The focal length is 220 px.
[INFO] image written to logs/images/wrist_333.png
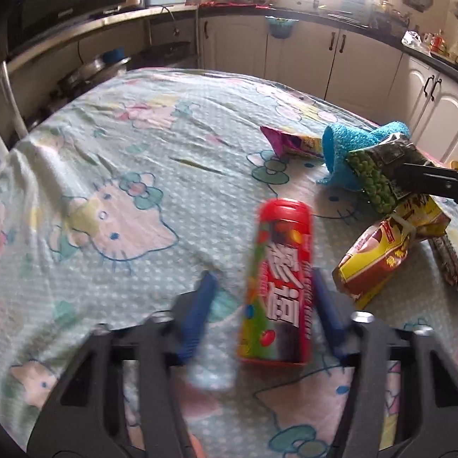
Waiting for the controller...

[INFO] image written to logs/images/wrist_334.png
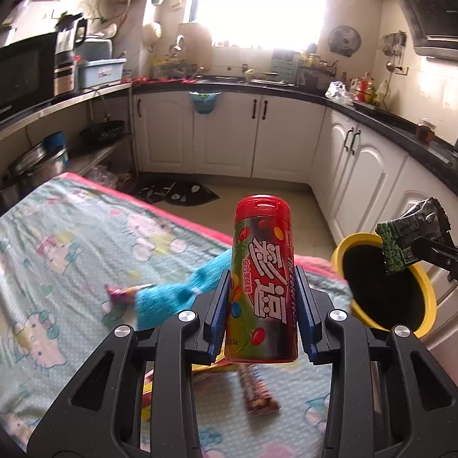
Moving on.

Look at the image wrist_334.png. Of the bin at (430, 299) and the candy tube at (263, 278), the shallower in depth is the candy tube.
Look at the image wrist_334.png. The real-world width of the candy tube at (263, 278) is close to 3.0 cm.
